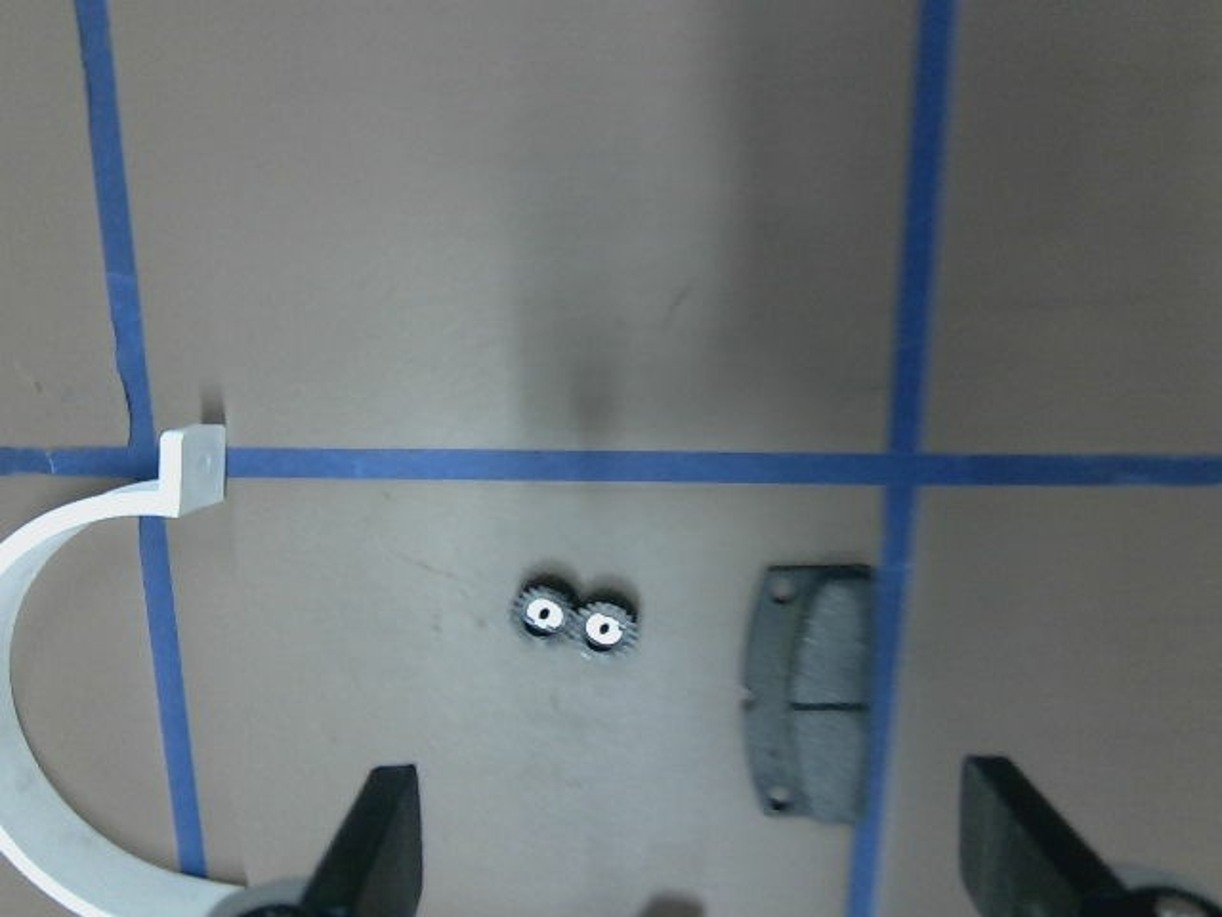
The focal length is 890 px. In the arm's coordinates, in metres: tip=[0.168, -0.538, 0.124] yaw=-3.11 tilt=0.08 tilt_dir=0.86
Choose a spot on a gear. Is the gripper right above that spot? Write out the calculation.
Gear: pixel (604, 621)
Spot straight below the gripper: (679, 570)
Error right in the image: about -0.025 m
Error up in the image: about -0.016 m
Image right, in the arm's axes = (cos(yaw), sin(yaw)) = (cos(-3.11), sin(-3.11)) = (-1.000, -0.032)
Image up, in the arm's axes = (-sin(yaw), cos(yaw)) = (0.032, -1.000)
Move = error right * image right + error up * image up = -0.025 * (-1.000, -0.032) + (-0.016) * (0.032, -1.000) = (0.024, 0.017) m
New position = tip + move = (0.168, -0.538) + (0.024, 0.017) = (0.192, -0.521) m
Distance to move = sqrt(0.024^2 + 0.017^2) = 0.029 m
Lined up (within 0.02 m)? 0.029 >= 0.02, so no
